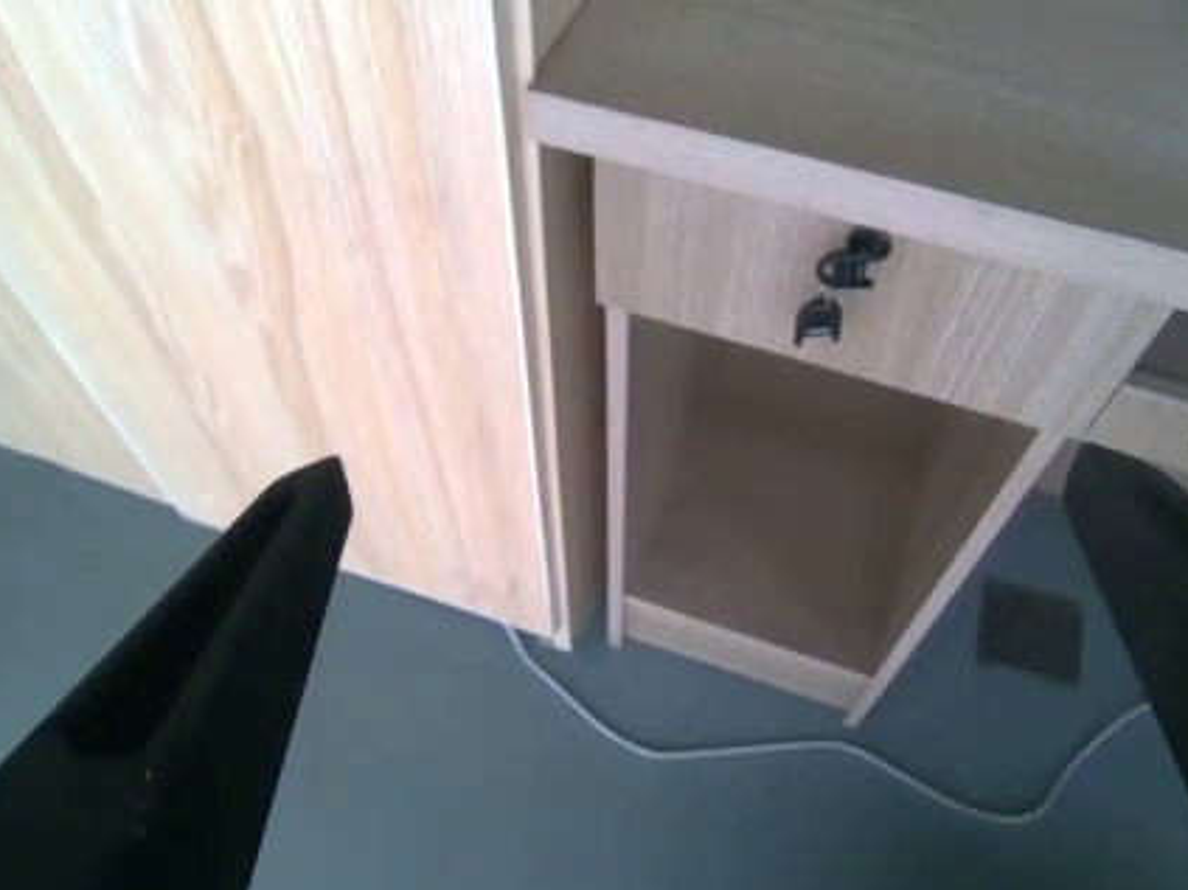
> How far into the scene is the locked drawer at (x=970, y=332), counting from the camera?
Roughly 48.9 cm.
